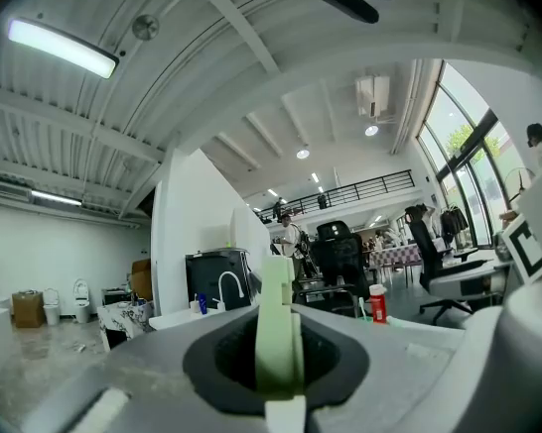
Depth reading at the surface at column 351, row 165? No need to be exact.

20ft

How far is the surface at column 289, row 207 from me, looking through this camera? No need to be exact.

24ft

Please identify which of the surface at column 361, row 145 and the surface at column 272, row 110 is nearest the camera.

the surface at column 272, row 110

